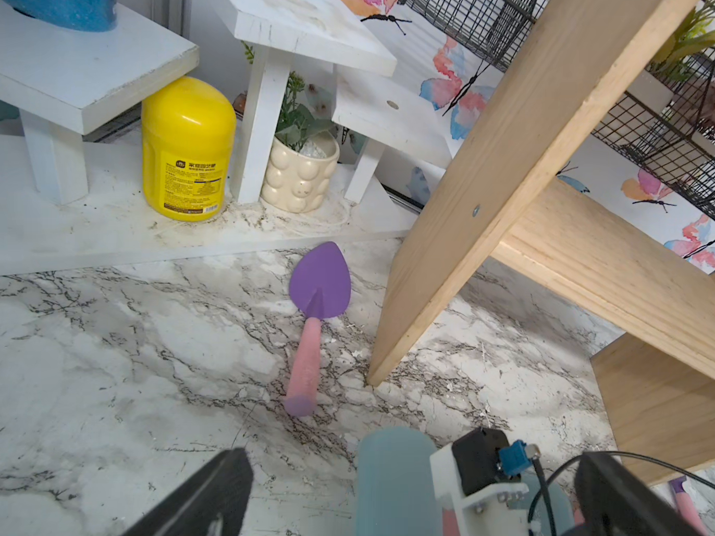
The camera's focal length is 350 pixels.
### Depth reading at pixel column 219, row 504?
91 millimetres

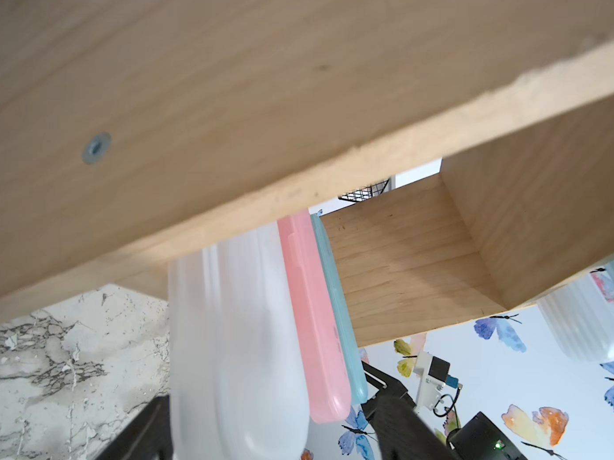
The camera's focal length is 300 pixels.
### Depth reading at pixel column 89, row 377?
254 millimetres

